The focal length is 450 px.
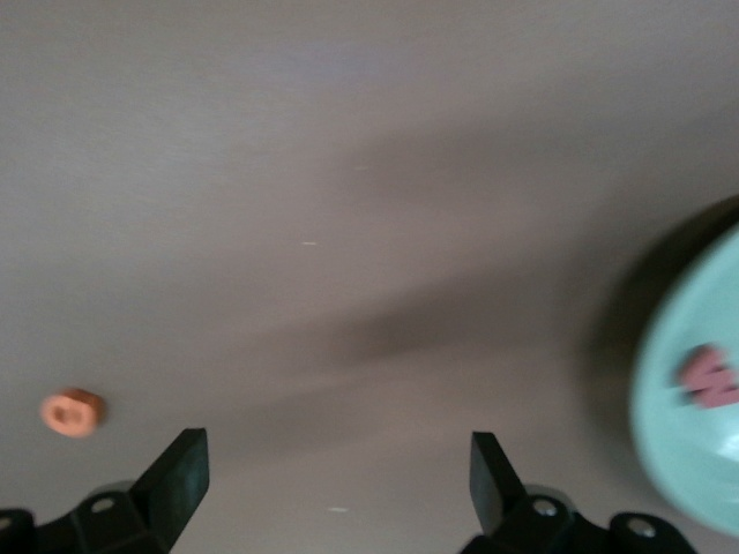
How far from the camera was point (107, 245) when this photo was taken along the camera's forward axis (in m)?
0.218

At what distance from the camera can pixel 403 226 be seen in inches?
8.42

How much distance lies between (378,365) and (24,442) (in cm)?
20.9

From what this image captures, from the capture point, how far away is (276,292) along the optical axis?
0.737ft

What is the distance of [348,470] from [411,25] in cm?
23.1

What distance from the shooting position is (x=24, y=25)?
19.0 centimetres

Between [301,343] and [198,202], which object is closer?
[198,202]

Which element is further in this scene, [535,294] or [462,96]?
[535,294]

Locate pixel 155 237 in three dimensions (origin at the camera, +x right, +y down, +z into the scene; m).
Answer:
(-0.106, -0.020, 0.217)

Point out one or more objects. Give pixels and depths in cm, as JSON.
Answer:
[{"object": "green plate", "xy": [681, 451], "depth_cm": 23.6}]

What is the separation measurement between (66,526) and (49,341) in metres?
0.167

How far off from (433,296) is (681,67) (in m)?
0.147

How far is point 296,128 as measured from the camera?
201 millimetres

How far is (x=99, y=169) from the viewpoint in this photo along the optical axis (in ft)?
0.680

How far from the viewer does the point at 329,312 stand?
22.7cm

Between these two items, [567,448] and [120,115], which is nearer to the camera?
[120,115]

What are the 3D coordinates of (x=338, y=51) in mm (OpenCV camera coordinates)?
(-14, -98, 191)

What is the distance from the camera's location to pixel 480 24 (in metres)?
0.187
